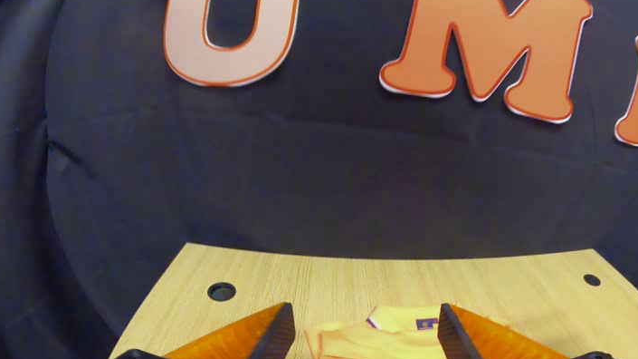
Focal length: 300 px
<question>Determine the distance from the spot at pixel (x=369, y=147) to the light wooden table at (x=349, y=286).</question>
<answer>289 millimeters</answer>
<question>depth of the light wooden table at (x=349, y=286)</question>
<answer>502 millimeters</answer>
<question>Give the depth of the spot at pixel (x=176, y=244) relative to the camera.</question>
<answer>560 millimeters</answer>
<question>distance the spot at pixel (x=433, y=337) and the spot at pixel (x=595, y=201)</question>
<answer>497 millimeters</answer>
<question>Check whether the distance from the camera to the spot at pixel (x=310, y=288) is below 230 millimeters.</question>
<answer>no</answer>
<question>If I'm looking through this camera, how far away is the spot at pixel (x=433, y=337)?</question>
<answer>373 millimeters</answer>
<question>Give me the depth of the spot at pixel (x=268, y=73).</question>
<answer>385 millimeters</answer>
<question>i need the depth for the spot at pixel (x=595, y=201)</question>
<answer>424 millimeters</answer>
